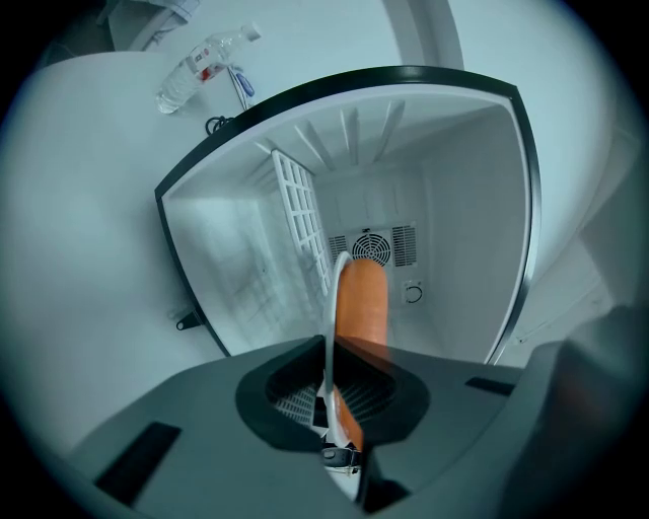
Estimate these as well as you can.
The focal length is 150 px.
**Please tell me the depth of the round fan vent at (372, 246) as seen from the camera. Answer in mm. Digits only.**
319

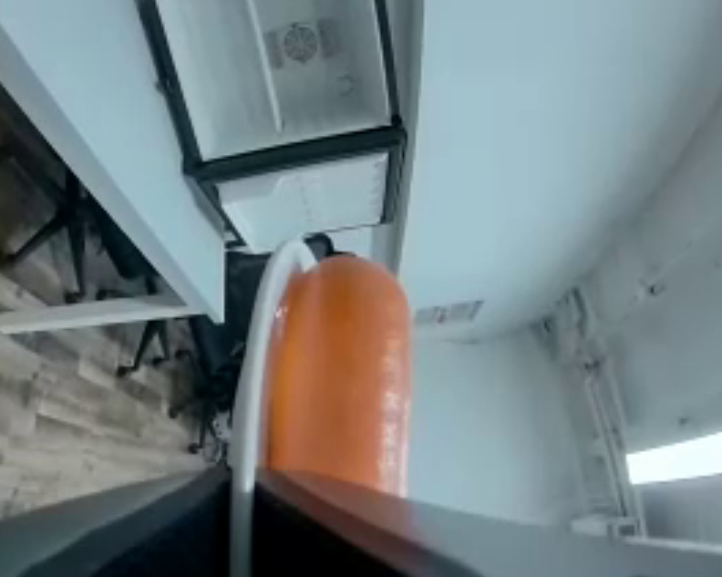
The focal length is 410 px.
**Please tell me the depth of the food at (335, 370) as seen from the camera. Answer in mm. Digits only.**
134

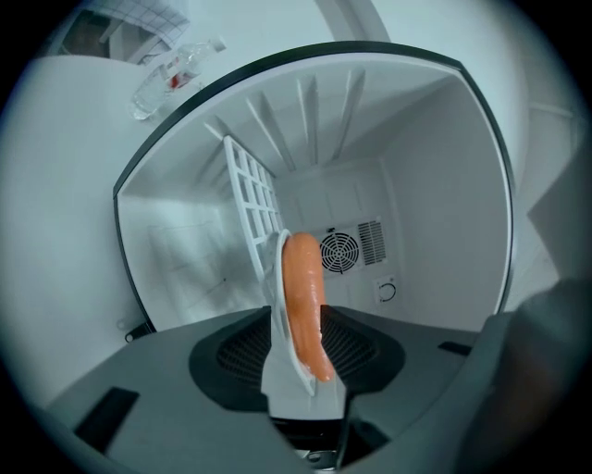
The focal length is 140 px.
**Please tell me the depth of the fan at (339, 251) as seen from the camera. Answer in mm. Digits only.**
272

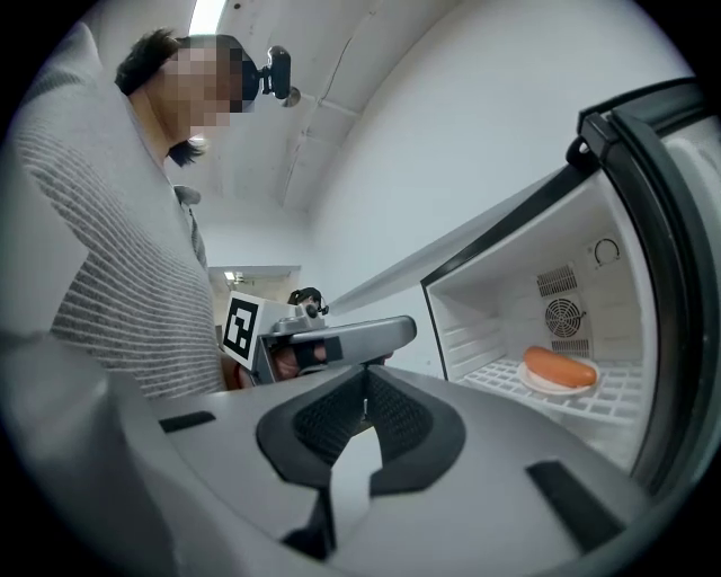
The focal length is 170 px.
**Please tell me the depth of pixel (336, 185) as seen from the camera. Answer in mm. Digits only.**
1765

